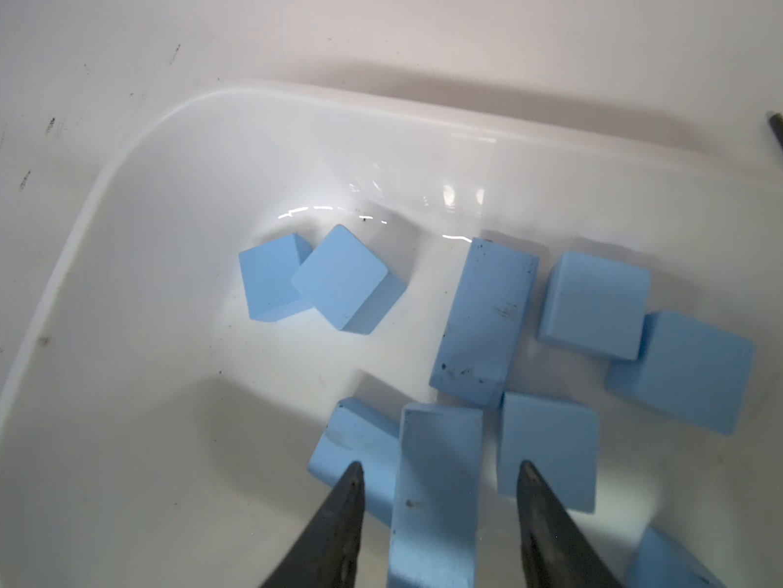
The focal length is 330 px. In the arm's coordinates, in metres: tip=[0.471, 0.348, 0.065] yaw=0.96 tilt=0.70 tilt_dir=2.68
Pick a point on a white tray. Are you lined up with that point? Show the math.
White tray: at (177, 204)
Spot straight below the gripper: (449, 461)
Gap right in the picture ≈ -0.107 m
Gap up in the picture ≈ 0.088 m
Picture right, in the arm's axes = (cos(yaw), sin(yaw)) = (cos(0.96), sin(0.96)) = (0.574, 0.819)
Picture up, in the arm's axes = (-sin(yaw), cos(yaw)) = (-0.819, 0.574)
Move = gap right × picture right + gap up × picture up = -0.107 × (0.574, 0.819) + 0.088 × (-0.819, 0.574) = (-0.133, -0.037) m
Target = tip + move = (0.471, 0.348) + (-0.133, -0.037) = (0.338, 0.311) m
Distance to move = √((-0.133)² + (-0.037)²) = 0.138 m
Lined up (within 0.02 m)? 0.138 ≥ 0.02, so no
